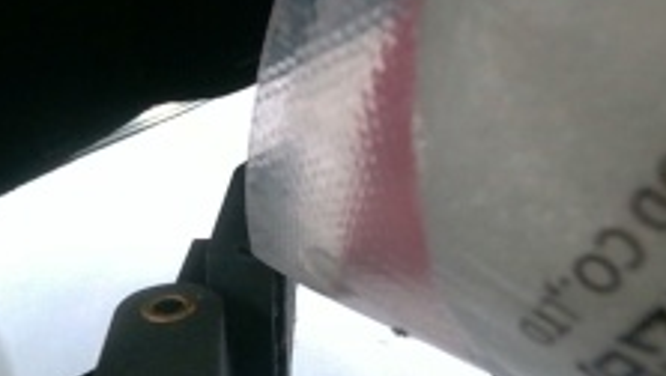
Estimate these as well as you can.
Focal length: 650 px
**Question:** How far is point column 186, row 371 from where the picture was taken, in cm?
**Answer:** The camera is 6.7 cm from point column 186, row 371.

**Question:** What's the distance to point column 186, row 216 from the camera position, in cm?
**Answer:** Close to 30.1 cm.

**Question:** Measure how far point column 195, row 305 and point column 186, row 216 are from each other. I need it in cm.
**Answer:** It's about 22.8 cm.

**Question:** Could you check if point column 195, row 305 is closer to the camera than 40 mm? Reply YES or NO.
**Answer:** NO

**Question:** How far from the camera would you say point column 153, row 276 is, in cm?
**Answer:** Maybe 27.8 cm.

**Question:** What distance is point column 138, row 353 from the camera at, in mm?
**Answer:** It's about 69 mm away.

